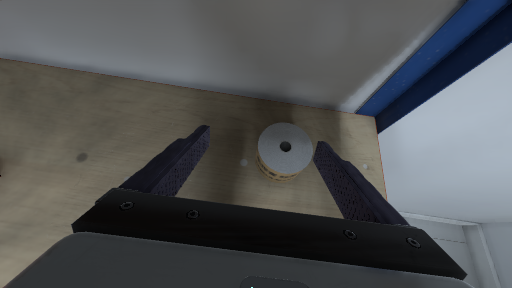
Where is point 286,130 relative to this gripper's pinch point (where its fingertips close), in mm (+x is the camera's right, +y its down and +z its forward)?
(34, -18, 48)

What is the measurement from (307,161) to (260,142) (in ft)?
0.211

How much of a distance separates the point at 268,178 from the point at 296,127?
0.082 m

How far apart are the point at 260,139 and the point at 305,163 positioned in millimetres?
65

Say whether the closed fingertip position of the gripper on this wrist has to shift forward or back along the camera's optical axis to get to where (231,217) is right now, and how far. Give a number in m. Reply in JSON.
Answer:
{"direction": "back", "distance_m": 0.137}

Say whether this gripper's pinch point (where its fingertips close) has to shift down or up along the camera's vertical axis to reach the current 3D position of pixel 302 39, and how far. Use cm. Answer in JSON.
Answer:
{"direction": "up", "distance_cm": 13.0}

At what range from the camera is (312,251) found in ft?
0.203

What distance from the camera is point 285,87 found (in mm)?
318

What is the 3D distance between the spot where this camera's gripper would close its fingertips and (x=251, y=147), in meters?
0.092

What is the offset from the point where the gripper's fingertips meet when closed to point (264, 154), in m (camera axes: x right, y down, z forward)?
(0.003, 0.014, 0.032)

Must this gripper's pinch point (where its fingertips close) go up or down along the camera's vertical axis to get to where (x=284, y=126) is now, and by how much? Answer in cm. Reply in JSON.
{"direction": "up", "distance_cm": 2.3}

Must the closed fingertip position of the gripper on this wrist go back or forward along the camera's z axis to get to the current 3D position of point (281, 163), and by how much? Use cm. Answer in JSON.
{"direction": "forward", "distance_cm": 2.9}

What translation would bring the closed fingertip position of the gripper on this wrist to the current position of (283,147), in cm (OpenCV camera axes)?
(3.1, 0.6, 6.0)

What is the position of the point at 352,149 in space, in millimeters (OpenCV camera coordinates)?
(158, 9, 311)

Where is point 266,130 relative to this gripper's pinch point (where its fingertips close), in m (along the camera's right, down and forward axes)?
(0.007, -0.017, 0.046)

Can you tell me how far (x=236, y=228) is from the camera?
0.218 ft

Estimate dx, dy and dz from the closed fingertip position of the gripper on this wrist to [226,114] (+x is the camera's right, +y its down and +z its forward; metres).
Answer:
(-0.057, -0.049, 0.112)

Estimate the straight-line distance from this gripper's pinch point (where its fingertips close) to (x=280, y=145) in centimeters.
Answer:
5.7

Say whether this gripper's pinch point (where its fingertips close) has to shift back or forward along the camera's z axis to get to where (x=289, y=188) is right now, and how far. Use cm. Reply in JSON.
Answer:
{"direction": "forward", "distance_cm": 6.9}

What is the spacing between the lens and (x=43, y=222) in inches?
9.31
